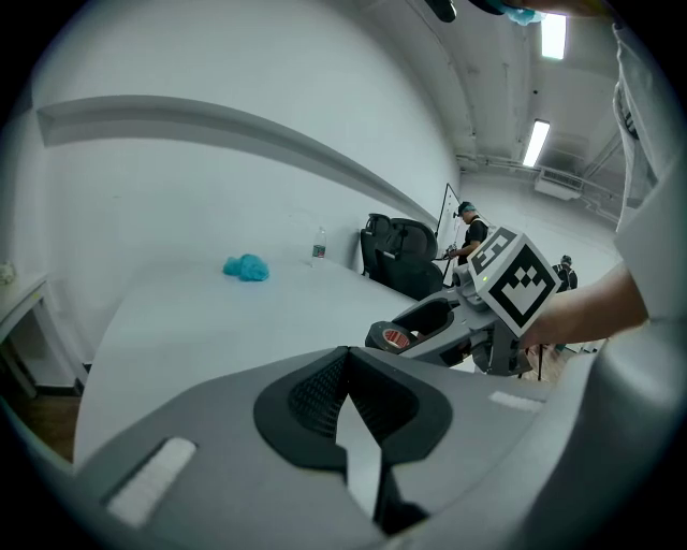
Estimate how far from the lens the point at (448, 197) is.
1.557 metres
Quick one: depth of the point at (490, 211)?
2.943 metres
what depth is the point at (342, 132) at
0.879 metres
How far does the camera sit from the point at (339, 157)?
0.986 metres
The point at (403, 183) nearer to the lens than the point at (327, 212)?
No
Would the point at (215, 330) be more than 0.2 metres from the camera in this shot?
Yes
How much is the distance from the point at (342, 132) to the point at (448, 197)?
1.356 metres
